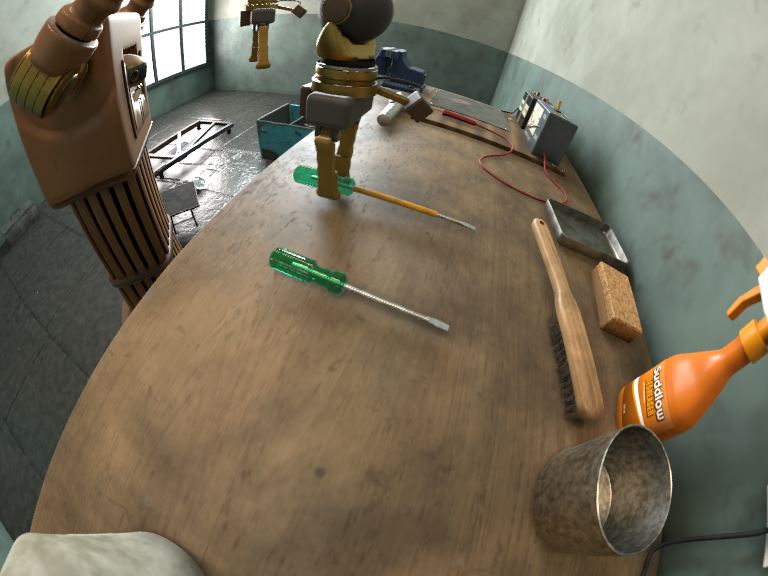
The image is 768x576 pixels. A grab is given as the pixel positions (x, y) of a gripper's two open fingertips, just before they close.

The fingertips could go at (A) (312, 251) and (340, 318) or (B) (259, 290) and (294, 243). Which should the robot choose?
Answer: A

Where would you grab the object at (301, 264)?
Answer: [[347, 309], [362, 281]]

